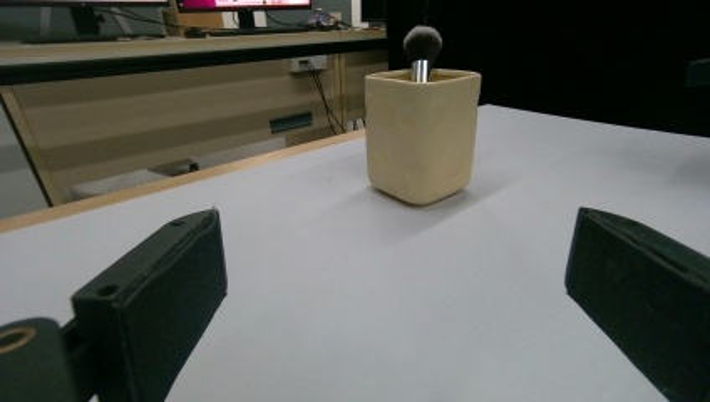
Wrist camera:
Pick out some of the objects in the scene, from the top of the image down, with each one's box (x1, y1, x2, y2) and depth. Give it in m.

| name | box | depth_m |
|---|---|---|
| black makeup brush | [404, 25, 442, 82] | 0.337 |
| white power outlet | [290, 55, 327, 72] | 1.577 |
| beige square cup | [365, 69, 482, 206] | 0.292 |

